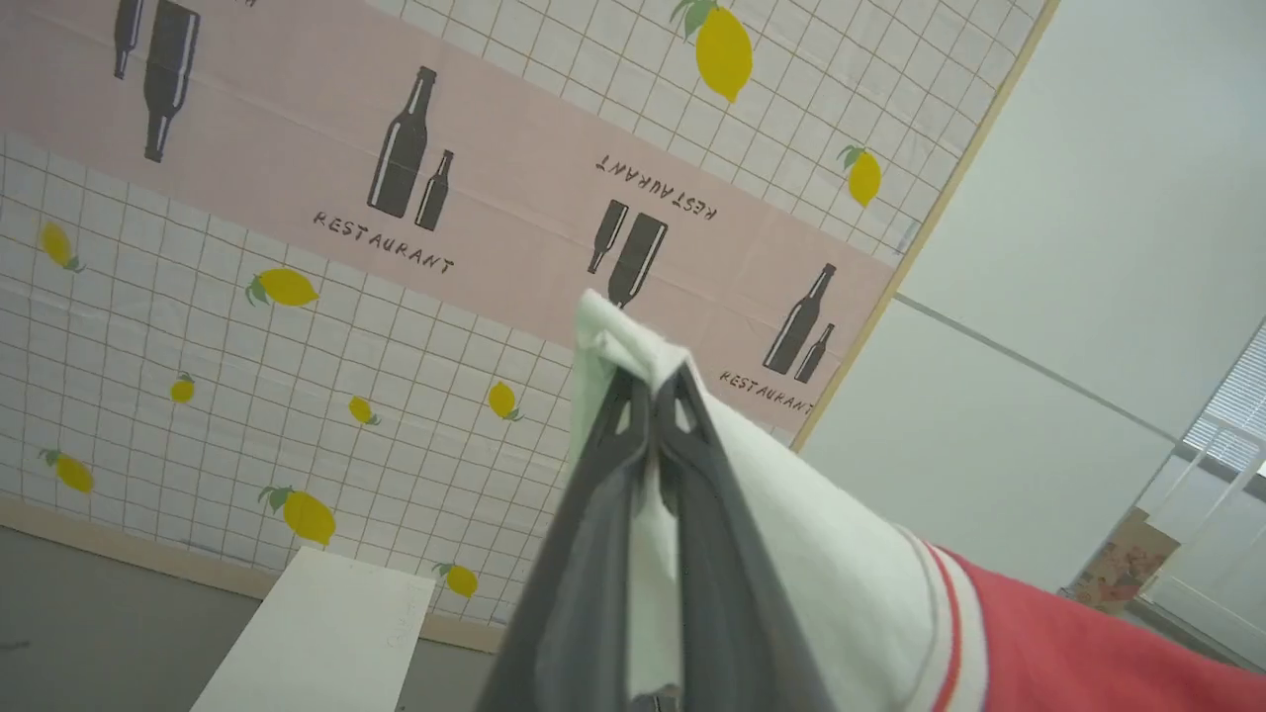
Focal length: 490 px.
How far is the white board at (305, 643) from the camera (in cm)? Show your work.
Physical size ≈ 22.3 cm
Edges: (244, 628), (407, 670)
Size in the image = √((407 − 244)² + (670 − 628)²) = 168 px
Distance from the camera = focal length × physical size ÷ size in the image = 490 × 22.3 ÷ 168 = 65.0 cm
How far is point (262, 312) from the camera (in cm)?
64.5
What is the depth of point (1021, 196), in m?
0.939
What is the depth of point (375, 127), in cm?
58.9
